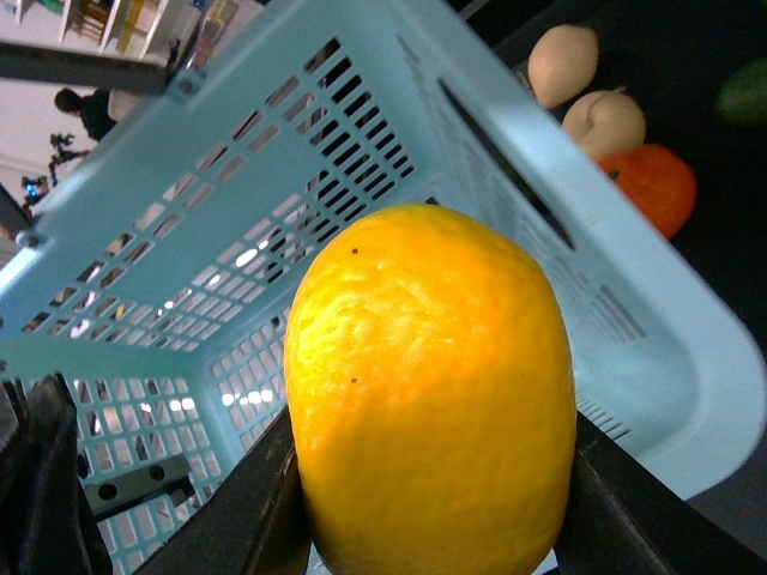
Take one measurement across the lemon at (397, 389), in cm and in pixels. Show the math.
Physical size ≈ 4.5 cm
Edges: (285, 389), (573, 389)
Apparent size = 573 − 285 = 288 px
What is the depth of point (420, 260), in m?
0.071
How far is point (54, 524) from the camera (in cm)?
12.0
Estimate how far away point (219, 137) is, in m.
0.279
